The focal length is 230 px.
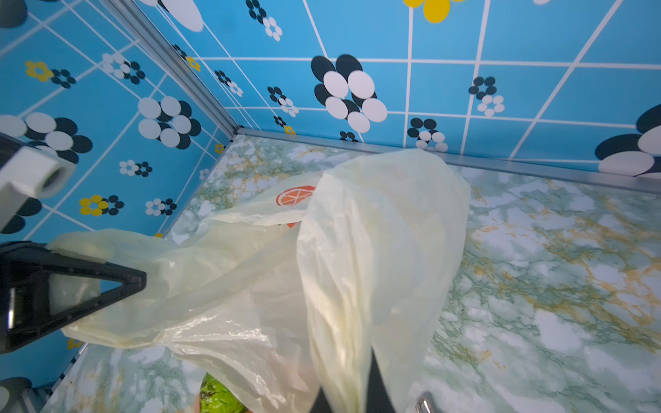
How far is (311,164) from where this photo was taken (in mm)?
557

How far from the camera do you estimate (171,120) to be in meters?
0.626

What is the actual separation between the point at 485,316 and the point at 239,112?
753mm

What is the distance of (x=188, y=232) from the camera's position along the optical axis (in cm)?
57.4

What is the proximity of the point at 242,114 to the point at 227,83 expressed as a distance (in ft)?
0.333

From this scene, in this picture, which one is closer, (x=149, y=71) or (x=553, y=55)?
(x=553, y=55)

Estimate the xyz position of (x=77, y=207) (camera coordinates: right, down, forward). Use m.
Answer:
(-0.596, 0.013, 0.505)

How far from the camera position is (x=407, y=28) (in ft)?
1.090

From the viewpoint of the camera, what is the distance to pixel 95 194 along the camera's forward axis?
52.7 centimetres

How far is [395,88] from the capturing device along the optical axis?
16.48 inches

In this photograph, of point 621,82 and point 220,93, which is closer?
point 621,82

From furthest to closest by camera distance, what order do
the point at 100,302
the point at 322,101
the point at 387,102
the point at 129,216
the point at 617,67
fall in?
1. the point at 129,216
2. the point at 322,101
3. the point at 387,102
4. the point at 617,67
5. the point at 100,302

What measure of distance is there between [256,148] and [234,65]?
19.4 centimetres

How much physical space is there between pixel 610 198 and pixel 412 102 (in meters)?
0.326

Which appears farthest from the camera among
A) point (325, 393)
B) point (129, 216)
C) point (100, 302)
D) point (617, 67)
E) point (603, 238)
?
point (129, 216)

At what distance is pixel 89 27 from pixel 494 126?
0.810m

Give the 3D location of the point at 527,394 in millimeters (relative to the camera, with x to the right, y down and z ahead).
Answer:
(209, 213, 270)

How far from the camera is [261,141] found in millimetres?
661

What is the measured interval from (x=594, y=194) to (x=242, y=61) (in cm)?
69.5

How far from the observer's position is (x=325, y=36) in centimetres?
39.3

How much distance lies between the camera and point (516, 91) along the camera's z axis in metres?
0.337

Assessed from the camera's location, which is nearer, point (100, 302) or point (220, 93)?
point (100, 302)

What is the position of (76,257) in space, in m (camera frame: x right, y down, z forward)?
(-0.224, 0.043, 0.189)
